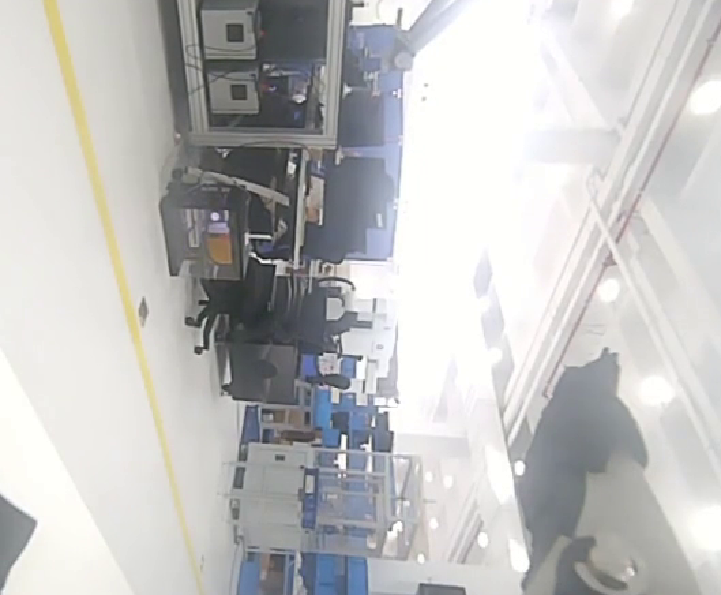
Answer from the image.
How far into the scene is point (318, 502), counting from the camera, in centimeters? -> 516.9 cm
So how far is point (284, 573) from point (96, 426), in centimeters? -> 382.5 cm
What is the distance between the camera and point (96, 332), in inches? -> 87.3 in
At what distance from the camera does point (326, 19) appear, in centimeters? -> 302.0 cm
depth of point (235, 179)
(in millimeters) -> 2951 mm
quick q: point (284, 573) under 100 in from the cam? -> No
